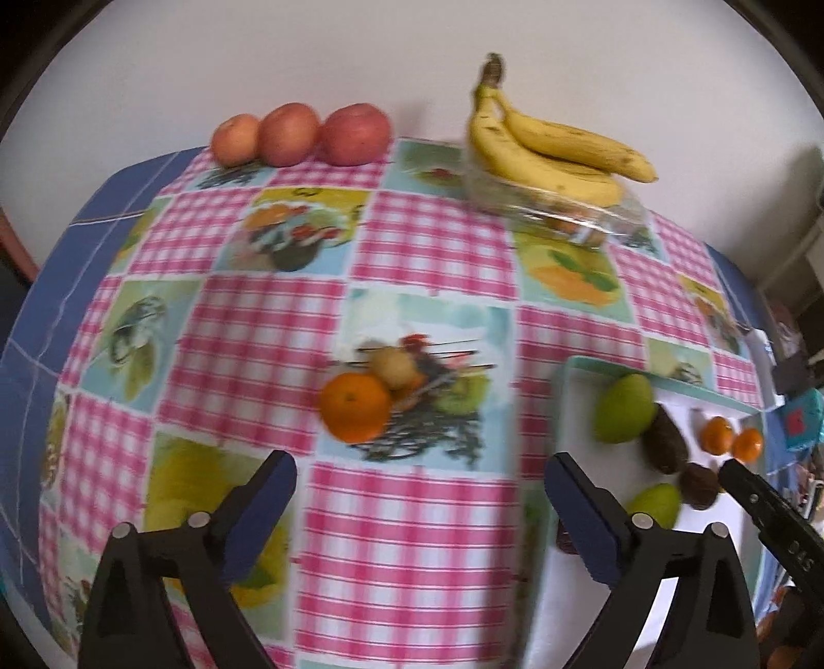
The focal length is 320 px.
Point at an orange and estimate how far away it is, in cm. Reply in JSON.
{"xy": [356, 405], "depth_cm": 15.5}
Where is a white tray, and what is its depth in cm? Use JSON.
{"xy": [570, 600], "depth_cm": 14.0}
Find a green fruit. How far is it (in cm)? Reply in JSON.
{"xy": [624, 412], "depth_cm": 16.4}
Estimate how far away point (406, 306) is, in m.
0.214
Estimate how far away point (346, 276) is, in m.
0.220
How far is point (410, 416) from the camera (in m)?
0.187
